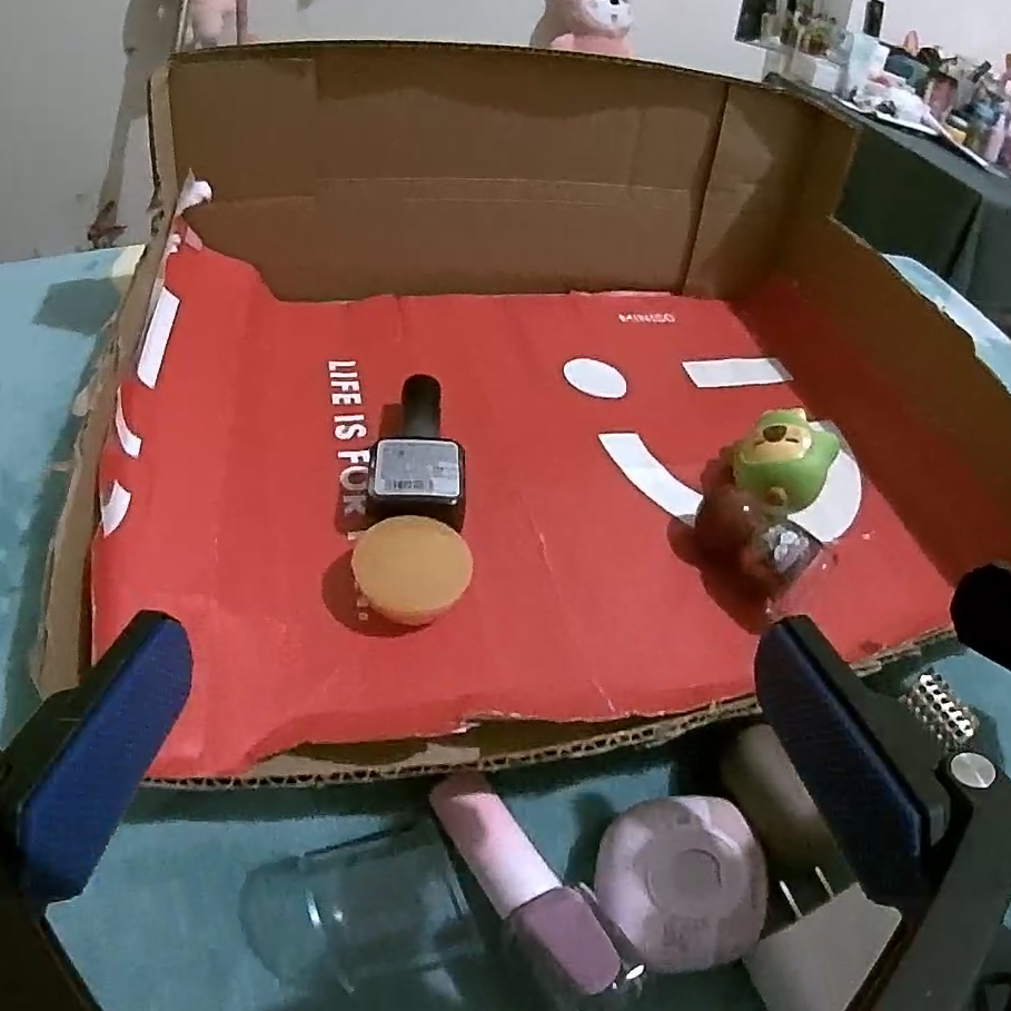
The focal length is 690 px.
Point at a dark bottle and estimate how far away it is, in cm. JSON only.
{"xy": [415, 466], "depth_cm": 23.9}
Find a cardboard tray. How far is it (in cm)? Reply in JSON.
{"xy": [498, 180], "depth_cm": 33.4}
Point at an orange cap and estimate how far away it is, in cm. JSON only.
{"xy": [412, 567], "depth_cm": 21.1}
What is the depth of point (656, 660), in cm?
21.0
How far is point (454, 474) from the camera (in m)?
0.24
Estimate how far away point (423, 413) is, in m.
0.27
